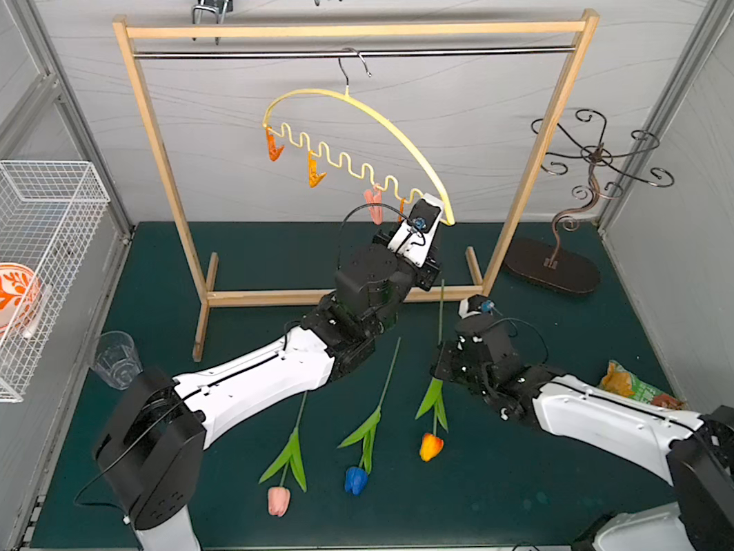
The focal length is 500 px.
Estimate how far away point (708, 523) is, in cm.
44.8
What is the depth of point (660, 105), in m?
1.023
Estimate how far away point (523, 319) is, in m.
1.073
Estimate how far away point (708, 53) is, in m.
0.927
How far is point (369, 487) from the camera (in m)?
0.838
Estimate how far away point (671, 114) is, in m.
1.021
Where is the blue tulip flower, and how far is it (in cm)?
(356, 477), 82.6 cm
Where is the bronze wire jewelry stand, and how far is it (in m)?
(609, 168), 0.899 m
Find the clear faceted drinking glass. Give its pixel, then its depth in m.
(118, 363), 0.984 m
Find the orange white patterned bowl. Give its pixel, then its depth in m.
(14, 290), 0.690 m
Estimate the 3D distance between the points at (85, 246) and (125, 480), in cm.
41.5
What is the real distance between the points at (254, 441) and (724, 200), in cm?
90.2
